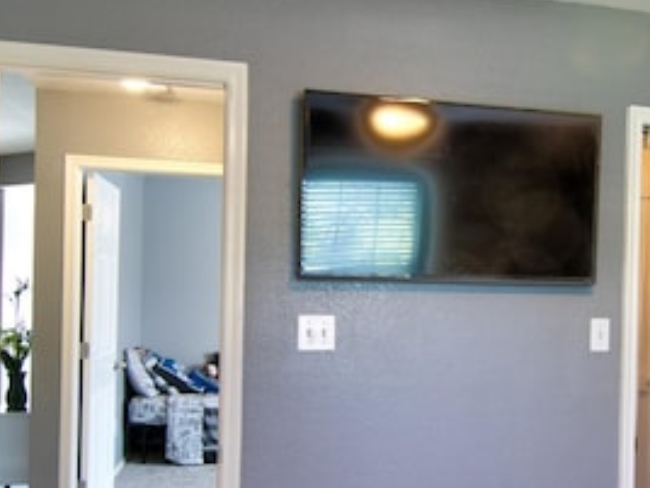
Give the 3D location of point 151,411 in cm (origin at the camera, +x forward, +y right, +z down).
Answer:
(602, -131, 134)

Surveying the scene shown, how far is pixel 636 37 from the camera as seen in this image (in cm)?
236

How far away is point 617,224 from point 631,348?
425 millimetres

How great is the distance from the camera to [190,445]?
232 inches

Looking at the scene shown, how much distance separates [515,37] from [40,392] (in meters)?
3.00

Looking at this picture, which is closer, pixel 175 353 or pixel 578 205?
pixel 578 205

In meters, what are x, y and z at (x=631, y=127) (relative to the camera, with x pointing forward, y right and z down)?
(2.33, 1.04, -0.40)

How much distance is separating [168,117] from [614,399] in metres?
2.71

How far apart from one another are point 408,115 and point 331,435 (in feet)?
3.33

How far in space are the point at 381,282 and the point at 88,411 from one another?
251cm

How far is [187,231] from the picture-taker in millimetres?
7430

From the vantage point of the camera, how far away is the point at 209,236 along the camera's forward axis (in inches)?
295

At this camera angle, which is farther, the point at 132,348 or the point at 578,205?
the point at 132,348

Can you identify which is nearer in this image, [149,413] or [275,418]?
[275,418]

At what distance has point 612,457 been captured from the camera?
7.39ft

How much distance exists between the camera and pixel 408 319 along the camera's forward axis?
7.45ft

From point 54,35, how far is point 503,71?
131 centimetres

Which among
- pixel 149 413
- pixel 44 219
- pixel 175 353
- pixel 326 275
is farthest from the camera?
pixel 175 353

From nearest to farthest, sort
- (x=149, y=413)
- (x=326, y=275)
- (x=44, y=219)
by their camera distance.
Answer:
1. (x=326, y=275)
2. (x=44, y=219)
3. (x=149, y=413)

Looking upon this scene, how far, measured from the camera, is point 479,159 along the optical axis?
223cm

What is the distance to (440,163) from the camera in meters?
2.23

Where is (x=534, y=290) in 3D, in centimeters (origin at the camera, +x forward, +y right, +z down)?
(229, 69, 15)

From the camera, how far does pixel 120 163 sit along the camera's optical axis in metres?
4.04
